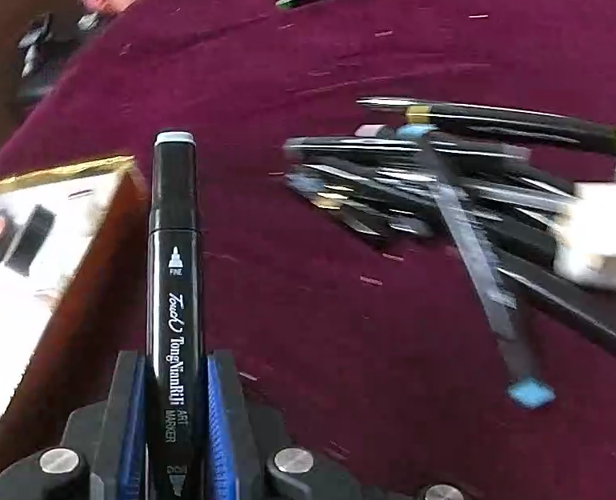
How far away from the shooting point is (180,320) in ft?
0.351

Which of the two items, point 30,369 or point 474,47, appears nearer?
point 30,369

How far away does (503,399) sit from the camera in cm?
18.5

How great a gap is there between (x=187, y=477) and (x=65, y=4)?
5.838 feet

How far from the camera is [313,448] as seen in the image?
19.5 centimetres

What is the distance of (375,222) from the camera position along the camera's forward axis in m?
0.251

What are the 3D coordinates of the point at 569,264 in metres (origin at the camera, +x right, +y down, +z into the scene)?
(0.112, 0.006, 0.187)

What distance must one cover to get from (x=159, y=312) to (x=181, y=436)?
2.9cm

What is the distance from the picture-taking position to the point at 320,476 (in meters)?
0.078

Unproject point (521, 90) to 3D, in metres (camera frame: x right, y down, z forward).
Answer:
(0.146, -0.100, 0.292)

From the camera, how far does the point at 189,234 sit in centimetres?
11.8

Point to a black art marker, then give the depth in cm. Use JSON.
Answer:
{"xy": [173, 358], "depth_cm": 10.3}

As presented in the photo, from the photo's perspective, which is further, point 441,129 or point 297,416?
point 441,129

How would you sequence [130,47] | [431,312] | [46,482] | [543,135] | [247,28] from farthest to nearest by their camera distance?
[130,47] → [247,28] → [543,135] → [431,312] → [46,482]

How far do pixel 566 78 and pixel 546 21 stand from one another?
0.256ft

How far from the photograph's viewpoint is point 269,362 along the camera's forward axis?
22.7cm

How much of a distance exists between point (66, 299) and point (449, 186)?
21.3cm

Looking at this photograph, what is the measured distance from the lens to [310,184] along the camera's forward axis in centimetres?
27.6

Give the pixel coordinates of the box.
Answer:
[34,228]
